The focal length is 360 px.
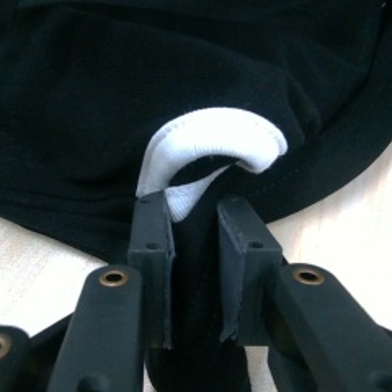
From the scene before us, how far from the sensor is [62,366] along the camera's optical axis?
49 millimetres

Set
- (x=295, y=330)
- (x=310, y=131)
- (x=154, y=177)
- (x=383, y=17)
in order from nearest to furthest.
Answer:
1. (x=295, y=330)
2. (x=154, y=177)
3. (x=310, y=131)
4. (x=383, y=17)

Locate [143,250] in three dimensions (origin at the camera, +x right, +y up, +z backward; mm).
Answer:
(-12, -12, -78)

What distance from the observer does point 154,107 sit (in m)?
0.153

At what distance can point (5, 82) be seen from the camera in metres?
0.164

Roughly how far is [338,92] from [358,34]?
3.8 centimetres

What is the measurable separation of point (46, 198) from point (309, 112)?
11.9cm

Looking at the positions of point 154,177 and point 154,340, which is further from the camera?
point 154,177

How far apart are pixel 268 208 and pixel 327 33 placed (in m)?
0.110

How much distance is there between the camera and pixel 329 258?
5.75 inches

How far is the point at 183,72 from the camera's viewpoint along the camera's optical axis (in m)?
0.153

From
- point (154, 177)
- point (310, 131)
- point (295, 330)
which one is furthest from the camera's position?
point (310, 131)

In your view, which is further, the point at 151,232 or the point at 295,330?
the point at 151,232

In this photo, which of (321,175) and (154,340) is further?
(321,175)

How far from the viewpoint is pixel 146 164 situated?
0.132 meters

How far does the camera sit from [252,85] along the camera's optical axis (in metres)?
0.156

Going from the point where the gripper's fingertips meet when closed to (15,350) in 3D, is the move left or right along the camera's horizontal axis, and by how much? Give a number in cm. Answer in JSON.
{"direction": "left", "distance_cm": 2.7}

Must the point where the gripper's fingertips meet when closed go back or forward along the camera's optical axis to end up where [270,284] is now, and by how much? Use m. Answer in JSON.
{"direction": "back", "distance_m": 0.034}

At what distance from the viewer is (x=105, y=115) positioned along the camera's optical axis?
0.502 feet

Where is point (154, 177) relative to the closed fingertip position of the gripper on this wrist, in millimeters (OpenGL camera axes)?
(-13, 14, -14)

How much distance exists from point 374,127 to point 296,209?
2.41 inches

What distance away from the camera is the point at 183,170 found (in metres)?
0.128

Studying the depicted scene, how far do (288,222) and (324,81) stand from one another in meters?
0.079

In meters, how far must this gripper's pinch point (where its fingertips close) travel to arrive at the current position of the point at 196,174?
0.020

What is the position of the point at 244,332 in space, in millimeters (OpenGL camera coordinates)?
(11, -32, -85)

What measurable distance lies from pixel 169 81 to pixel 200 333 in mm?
106

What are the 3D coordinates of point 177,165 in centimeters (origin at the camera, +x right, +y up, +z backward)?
(-0.7, 1.0, -12.2)
